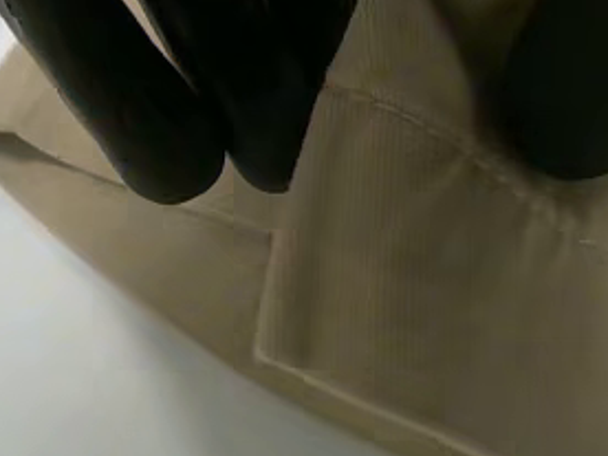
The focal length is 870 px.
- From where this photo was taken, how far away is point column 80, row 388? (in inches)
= 7.4
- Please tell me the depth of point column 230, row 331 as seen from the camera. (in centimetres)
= 18.0
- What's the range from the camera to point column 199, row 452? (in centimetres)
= 16.7
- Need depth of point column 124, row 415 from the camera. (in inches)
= 7.0
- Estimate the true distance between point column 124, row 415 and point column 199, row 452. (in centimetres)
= 2.1
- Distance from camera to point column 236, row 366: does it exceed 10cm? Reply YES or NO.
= YES
